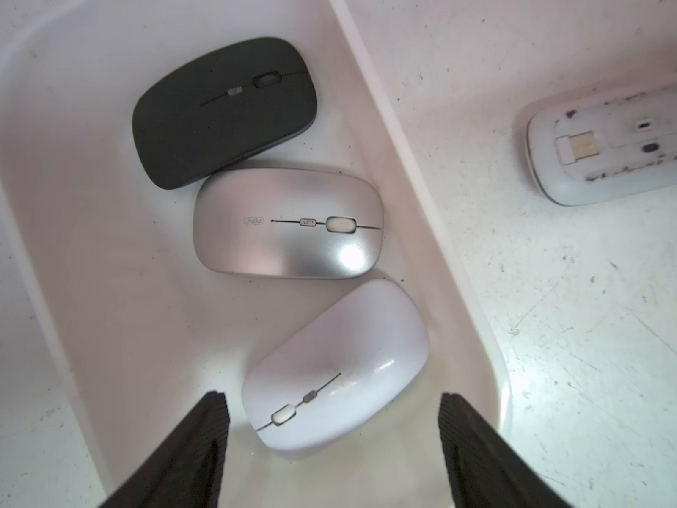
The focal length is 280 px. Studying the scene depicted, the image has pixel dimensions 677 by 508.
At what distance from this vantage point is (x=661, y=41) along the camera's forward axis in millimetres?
169

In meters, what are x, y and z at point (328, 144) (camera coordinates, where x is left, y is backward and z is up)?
(0.006, -0.176, 0.064)

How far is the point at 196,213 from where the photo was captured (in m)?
0.168

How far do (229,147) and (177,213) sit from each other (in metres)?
0.056

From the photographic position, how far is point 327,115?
17.6cm

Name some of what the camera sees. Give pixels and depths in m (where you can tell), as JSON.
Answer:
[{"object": "black mouse", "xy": [225, 110], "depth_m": 0.158}, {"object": "storage box", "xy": [400, 167]}, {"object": "upturned white mouse", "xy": [639, 144], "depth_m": 0.146}, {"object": "silver mouse", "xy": [287, 224], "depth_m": 0.153}, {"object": "table", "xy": [594, 352], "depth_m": 0.169}]

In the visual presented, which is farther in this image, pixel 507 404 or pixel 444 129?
pixel 444 129

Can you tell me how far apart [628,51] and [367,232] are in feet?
0.640

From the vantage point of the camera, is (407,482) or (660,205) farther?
(660,205)

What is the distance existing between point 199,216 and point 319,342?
9.6 cm

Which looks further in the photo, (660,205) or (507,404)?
(660,205)

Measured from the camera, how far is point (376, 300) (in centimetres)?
15.8

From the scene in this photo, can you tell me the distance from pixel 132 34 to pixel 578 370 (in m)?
0.298

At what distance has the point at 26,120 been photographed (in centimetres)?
13.3

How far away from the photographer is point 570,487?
0.168m

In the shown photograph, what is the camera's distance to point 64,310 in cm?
12.3

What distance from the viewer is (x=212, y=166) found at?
0.533 ft

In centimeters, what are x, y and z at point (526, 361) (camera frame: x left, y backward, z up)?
(-11.4, -17.1, -6.1)
